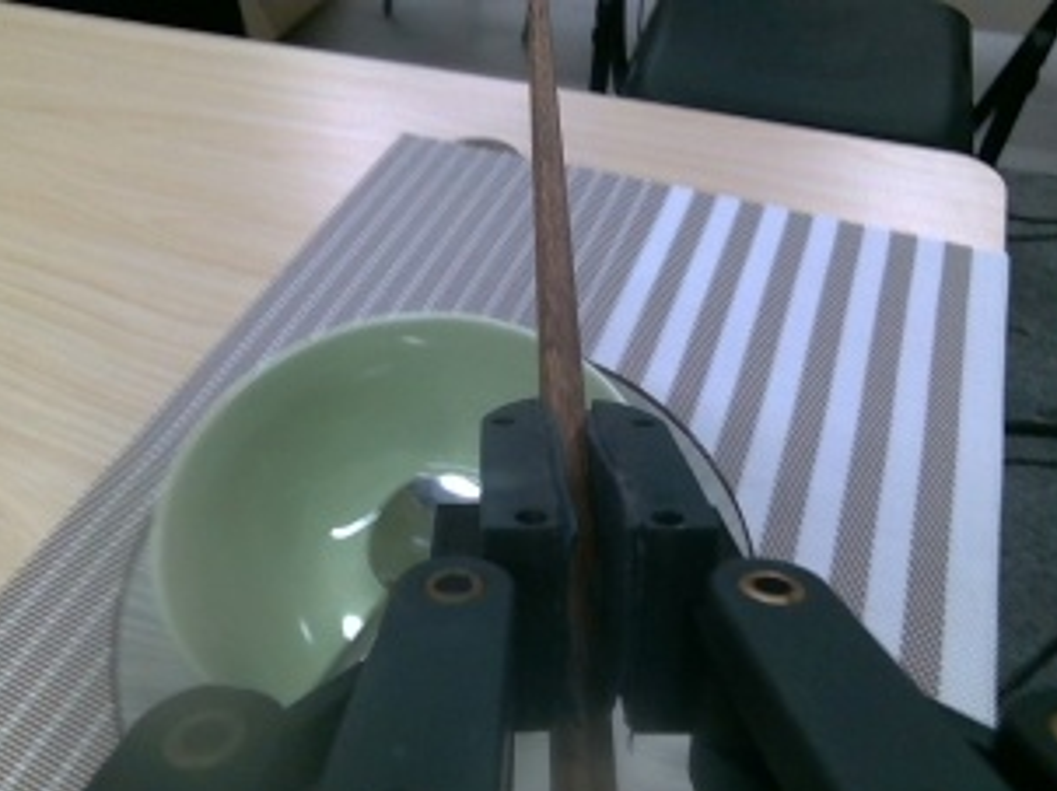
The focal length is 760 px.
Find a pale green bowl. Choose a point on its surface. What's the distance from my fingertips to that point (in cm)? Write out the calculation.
Where the fingertips would meet: at (558, 461), depth ≈ 11.2 cm
Pale green bowl: at (355, 418), depth ≈ 22.9 cm
Ahead = object depth − fingertip depth = 22.9 − 11.2 = 11.7 cm
Right of the fingertips ≈ -5.2 cm
Down from the fingertips ≈ -0.6 cm
Total distance = √(ahead² + right² + down²) = √(11.7² + (-5.2)² + (-0.6)²) = 12.8 cm
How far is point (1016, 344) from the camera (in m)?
1.136
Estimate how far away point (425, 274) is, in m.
0.343
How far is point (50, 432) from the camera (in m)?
0.300
